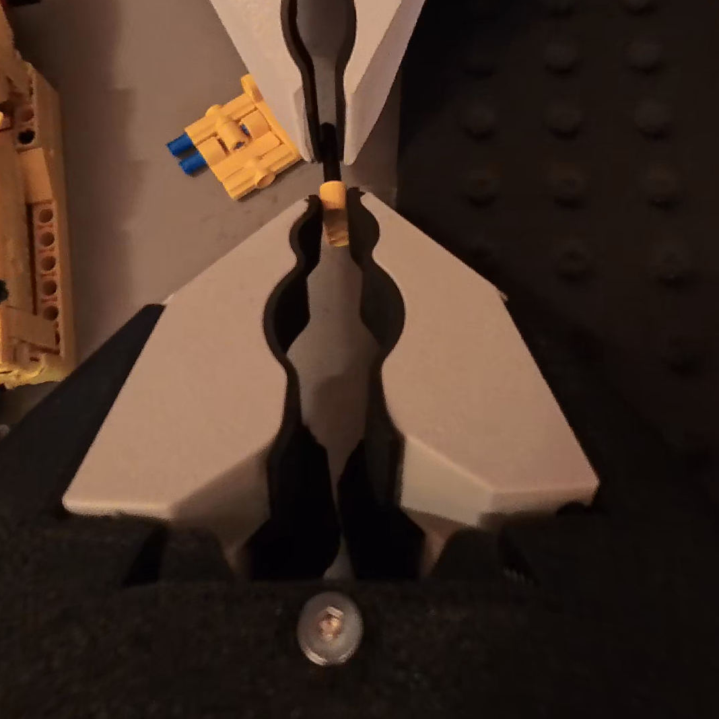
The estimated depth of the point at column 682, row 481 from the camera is 72 mm.
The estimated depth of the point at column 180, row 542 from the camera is 64 mm.
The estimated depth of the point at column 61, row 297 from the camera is 156 mm.
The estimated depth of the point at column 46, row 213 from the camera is 162 mm.
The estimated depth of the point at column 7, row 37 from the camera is 144 mm.
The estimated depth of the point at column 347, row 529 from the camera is 155 mm.
